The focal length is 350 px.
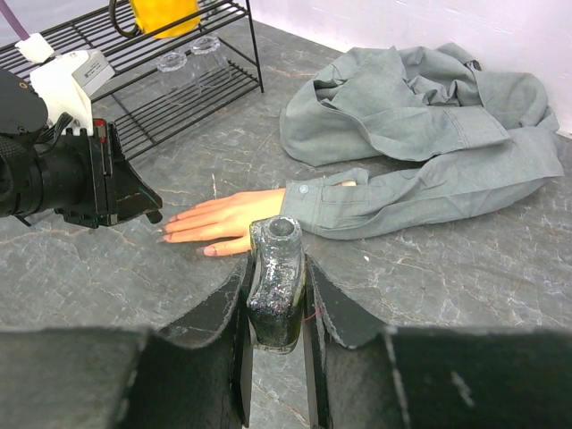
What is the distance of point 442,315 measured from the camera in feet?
1.252

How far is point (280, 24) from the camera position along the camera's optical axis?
2.502ft

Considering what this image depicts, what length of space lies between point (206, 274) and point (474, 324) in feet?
1.013

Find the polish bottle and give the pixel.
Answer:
(273, 299)

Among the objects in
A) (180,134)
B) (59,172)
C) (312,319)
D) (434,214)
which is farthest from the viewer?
(180,134)

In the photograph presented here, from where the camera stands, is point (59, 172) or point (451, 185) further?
point (451, 185)

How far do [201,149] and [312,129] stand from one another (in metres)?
0.186

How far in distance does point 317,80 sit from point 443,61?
0.688 ft

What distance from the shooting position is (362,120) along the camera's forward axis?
0.486m

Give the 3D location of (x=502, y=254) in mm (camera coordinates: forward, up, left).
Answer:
(417, -47, -263)

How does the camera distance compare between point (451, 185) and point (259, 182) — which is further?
point (259, 182)

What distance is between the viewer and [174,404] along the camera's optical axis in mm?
30

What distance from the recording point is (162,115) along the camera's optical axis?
60.0 cm

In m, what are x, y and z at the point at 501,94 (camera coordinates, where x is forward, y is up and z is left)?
(0.501, 0.175, -0.315)

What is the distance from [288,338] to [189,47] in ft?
2.013

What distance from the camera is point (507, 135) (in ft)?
1.378

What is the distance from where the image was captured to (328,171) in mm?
506

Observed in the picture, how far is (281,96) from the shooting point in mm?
614
